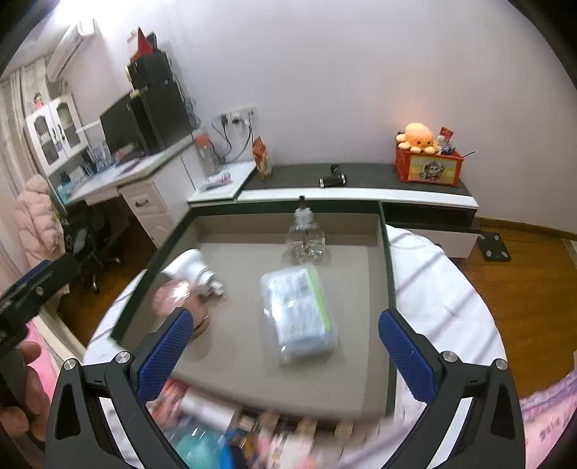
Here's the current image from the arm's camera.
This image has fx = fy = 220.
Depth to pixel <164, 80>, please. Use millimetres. roughly 827 mm
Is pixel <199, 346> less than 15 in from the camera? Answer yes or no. yes
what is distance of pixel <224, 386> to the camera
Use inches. roughly 7.2 in
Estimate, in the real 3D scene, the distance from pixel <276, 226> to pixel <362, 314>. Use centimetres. roughly 16.6 cm
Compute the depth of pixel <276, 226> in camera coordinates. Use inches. roughly 12.2 in
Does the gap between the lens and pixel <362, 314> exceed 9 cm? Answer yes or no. yes
